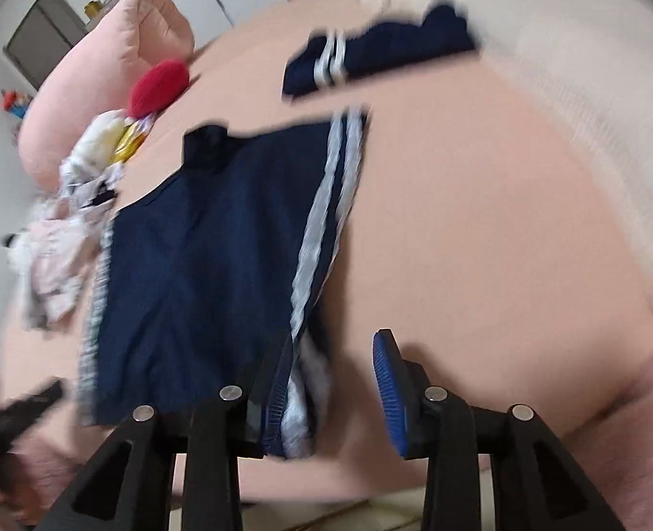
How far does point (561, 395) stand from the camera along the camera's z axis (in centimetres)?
10.5

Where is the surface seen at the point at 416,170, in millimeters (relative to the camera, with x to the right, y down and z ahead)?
(67, -72, 207)

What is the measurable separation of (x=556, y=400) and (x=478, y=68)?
1.046 feet

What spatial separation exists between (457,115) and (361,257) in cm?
16.0

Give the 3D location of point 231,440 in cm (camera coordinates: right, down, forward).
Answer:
(-2.4, 4.4, 6.2)

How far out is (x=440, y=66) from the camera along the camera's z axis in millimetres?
262

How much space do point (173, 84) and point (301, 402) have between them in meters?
0.741

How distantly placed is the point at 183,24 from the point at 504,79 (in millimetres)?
1221

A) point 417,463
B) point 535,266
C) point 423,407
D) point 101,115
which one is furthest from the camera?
point 101,115

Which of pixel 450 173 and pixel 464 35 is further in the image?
pixel 464 35

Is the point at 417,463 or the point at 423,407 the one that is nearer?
the point at 423,407

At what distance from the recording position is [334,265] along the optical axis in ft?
0.640

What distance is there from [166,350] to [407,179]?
230mm

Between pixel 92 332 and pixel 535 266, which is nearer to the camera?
pixel 535 266

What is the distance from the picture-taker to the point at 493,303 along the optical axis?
14.4 cm

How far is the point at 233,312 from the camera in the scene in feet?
0.643

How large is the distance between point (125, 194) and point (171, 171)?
0.136 m

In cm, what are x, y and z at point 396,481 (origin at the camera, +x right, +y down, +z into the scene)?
(3.6, 11.2, 12.0)

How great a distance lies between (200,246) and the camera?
0.243 m

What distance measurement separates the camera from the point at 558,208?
0.147 m

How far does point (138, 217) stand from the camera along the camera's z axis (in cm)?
32.8

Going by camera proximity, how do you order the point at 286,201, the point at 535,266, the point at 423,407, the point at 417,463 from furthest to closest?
the point at 286,201
the point at 535,266
the point at 417,463
the point at 423,407

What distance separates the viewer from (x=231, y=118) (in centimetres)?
37.6
